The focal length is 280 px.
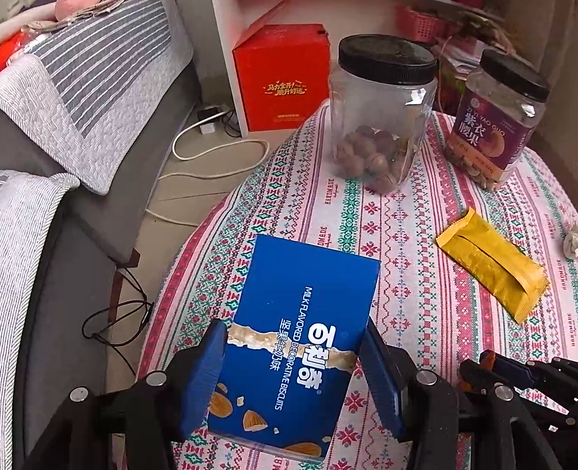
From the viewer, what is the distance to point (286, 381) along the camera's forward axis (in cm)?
9.9

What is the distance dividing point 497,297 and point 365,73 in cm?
24.4

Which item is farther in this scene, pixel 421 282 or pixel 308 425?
pixel 421 282

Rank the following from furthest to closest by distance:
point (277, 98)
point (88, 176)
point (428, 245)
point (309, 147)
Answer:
1. point (277, 98)
2. point (88, 176)
3. point (309, 147)
4. point (428, 245)

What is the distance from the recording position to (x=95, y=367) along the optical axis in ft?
1.223

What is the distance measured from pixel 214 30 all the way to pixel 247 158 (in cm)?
54.3

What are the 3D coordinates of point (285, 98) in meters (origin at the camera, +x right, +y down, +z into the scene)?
(-0.011, -0.399, 0.748)

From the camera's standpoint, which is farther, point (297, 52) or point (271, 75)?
point (271, 75)

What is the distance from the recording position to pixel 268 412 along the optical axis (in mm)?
96

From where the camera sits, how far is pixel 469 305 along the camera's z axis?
0.219 m

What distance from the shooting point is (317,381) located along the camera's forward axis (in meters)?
0.099

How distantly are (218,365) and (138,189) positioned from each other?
2.050 feet

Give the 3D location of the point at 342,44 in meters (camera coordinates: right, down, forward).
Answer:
(0.048, -0.176, 0.210)

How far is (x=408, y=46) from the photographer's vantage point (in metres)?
0.204

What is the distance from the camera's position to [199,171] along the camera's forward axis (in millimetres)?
753

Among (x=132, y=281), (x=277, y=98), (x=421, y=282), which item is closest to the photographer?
(x=421, y=282)

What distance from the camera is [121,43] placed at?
425mm

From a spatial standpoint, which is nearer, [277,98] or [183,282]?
[183,282]

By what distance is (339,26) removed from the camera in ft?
2.745

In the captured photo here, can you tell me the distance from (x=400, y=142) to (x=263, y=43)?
61.3 centimetres

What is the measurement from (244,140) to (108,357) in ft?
2.268

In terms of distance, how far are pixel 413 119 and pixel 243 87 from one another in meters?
0.629

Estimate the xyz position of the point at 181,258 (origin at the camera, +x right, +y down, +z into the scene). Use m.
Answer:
(-0.113, 0.024, 0.279)
